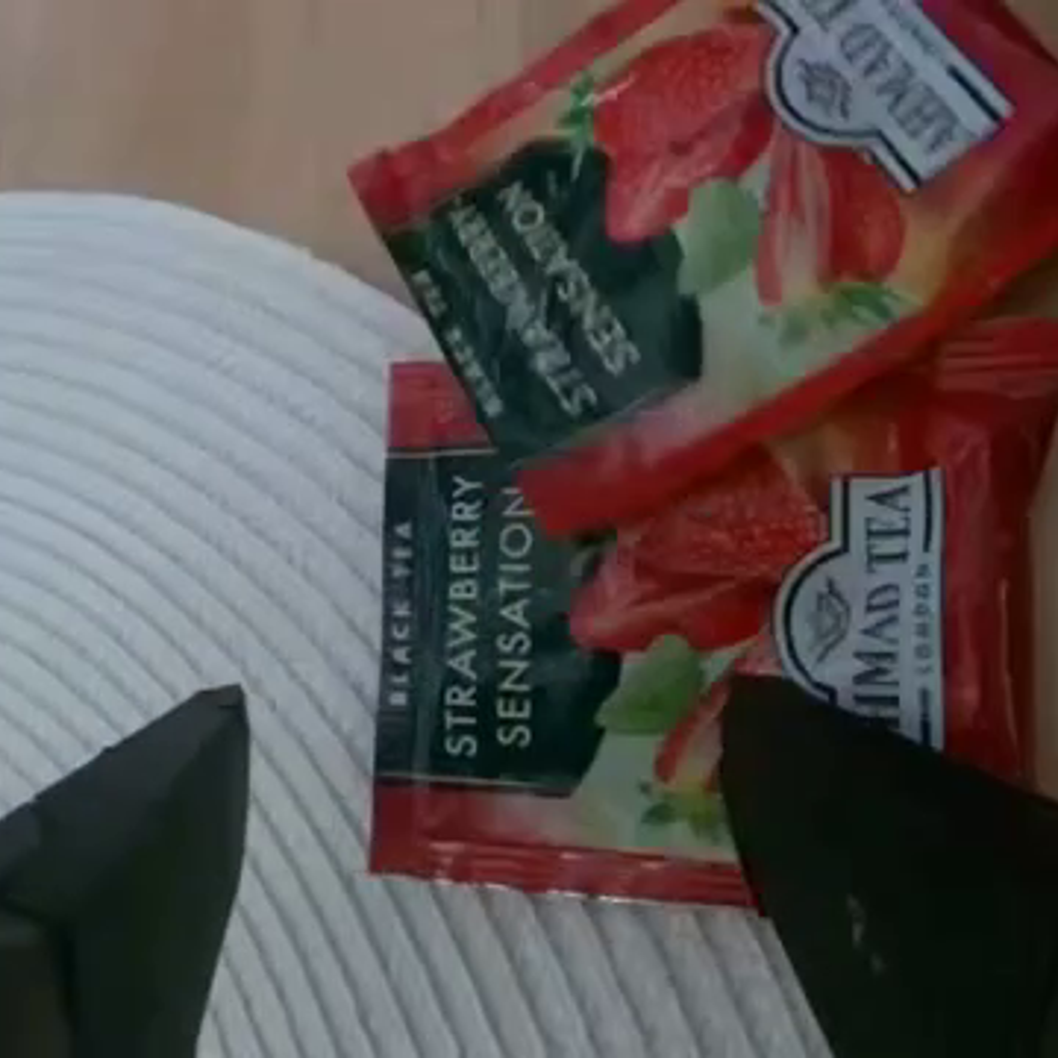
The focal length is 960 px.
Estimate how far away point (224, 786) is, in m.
0.092
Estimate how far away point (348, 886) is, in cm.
12.3
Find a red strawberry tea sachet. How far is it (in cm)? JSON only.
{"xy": [830, 571], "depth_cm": 9.9}
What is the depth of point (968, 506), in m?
0.095
